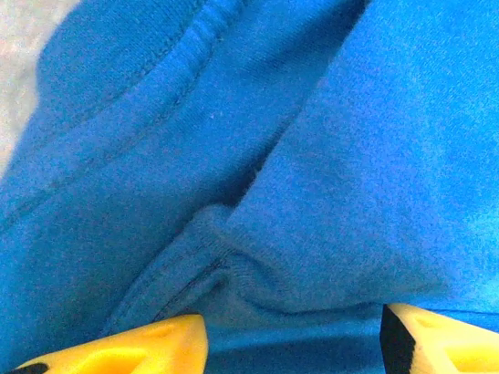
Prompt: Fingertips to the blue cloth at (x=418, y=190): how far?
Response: 2 inches

